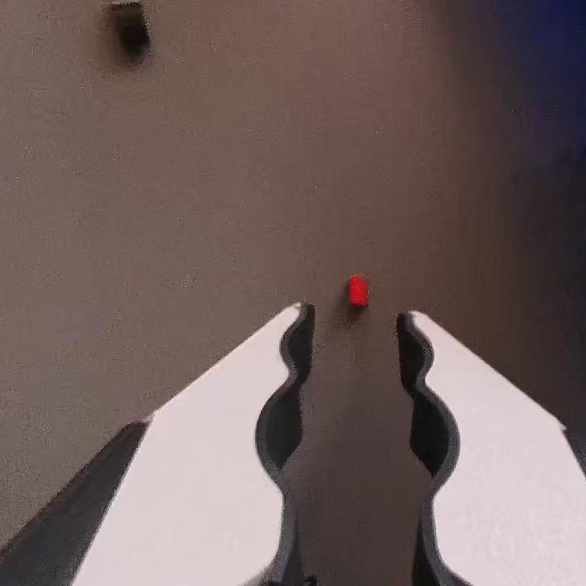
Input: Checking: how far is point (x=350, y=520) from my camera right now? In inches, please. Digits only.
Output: 6.3
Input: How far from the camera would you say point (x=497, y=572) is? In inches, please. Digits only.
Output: 2.6
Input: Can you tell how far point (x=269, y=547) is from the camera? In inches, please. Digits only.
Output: 2.8
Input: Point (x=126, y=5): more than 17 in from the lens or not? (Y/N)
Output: N.
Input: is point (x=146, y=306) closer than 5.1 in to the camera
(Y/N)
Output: N.
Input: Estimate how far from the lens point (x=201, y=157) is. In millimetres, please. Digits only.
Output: 181
